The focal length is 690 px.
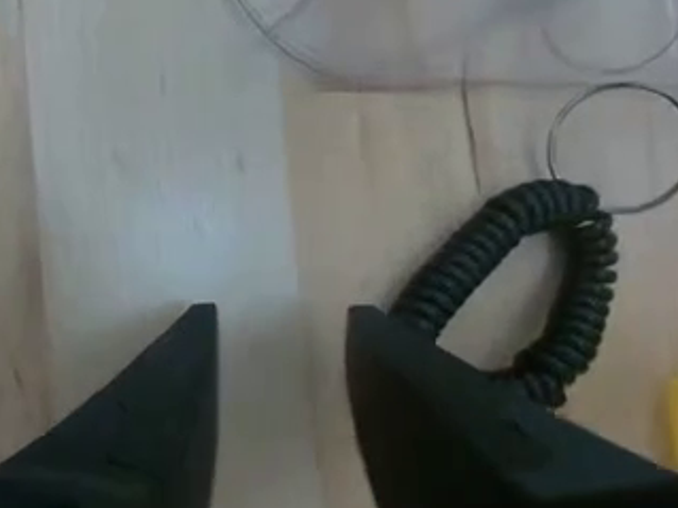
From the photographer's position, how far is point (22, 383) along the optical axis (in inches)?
3.98

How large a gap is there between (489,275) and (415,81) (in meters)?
0.039

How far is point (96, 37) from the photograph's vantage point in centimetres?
10.9

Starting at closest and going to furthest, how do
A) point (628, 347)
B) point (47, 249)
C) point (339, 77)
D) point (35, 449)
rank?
point (35, 449)
point (47, 249)
point (339, 77)
point (628, 347)

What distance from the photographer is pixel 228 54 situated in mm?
118

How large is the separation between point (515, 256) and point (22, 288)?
9.2 centimetres

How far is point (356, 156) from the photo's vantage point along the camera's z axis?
5.03 inches

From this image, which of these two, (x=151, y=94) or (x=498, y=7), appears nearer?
(x=151, y=94)

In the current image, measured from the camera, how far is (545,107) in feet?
0.481

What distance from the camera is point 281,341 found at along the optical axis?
0.393 feet

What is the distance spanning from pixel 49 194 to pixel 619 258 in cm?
11.3

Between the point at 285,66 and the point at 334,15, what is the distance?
14 millimetres

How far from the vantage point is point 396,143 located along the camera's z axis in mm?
132

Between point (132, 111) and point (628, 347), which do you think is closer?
point (132, 111)

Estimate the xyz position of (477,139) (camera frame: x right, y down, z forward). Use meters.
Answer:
(0.026, -0.022, 0.139)

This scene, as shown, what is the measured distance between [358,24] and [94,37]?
0.049m

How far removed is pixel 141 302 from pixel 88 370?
0.014m

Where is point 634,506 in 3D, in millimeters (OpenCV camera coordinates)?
(18, 16, 49)

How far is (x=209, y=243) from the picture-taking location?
115mm

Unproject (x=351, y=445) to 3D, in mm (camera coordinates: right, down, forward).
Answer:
(2, 33, 124)

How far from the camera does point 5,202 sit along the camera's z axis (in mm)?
101

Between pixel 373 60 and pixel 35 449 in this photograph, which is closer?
pixel 35 449

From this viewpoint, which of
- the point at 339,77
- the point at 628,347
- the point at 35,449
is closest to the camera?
the point at 35,449
